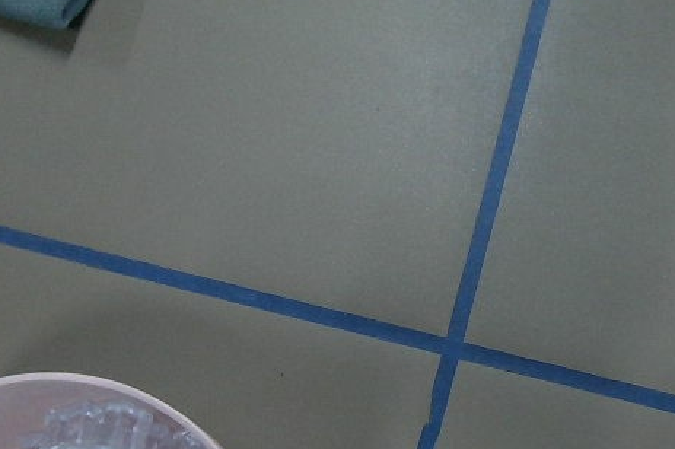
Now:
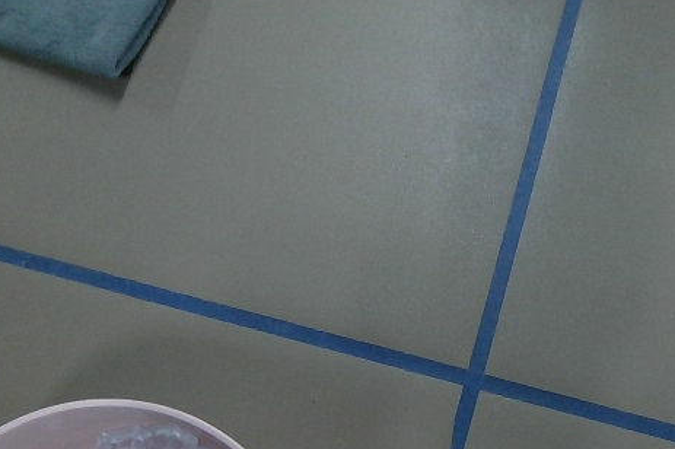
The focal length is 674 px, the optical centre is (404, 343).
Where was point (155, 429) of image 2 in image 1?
[106, 405]
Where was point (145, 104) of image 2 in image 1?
[96, 58]
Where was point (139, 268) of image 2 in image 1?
[93, 235]
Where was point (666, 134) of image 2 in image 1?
[659, 80]
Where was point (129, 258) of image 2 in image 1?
[82, 224]
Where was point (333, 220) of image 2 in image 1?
[299, 180]
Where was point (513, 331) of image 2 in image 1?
[494, 296]
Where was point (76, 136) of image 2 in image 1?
[24, 94]
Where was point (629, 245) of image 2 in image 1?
[618, 201]
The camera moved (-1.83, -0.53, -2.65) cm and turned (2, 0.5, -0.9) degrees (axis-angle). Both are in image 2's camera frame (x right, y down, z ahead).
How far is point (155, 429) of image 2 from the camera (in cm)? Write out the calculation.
Same point in image 1: (106, 405)
Lens distortion: small
With the camera's turn undone = (106, 405) rotated by (-2, -0.5, 0.9) degrees = (97, 424)
Shift in x = 97 − 155 = -58 px
Pixels from centre = 97 − 404 = -307 px
Depth = (focal length × move right − pixels from centre × move ahead) / shift = (674 × (-1.83) − (-307) × (-2.65)) / (-58) = (-1233.42 − 813.55) / (-58) = -2046.97 / (-58) = 35.3 cm
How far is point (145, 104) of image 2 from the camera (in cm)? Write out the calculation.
Same point in image 1: (96, 58)
Lens distortion: small
With the camera's turn undone = (96, 58) rotated by (-2, -0.5, 0.9) degrees = (98, 80)
Shift in x = 98 − 145 = -47 px
Pixels from centre = 98 − 404 = -306 px
Depth = (focal length × move right − pixels from centre × move ahead) / shift = (674 × (-1.83) − (-306) × (-2.65)) / (-47) = (-1233.42 − 810.9) / (-47) = -2044.32 / (-47) = 43.5 cm
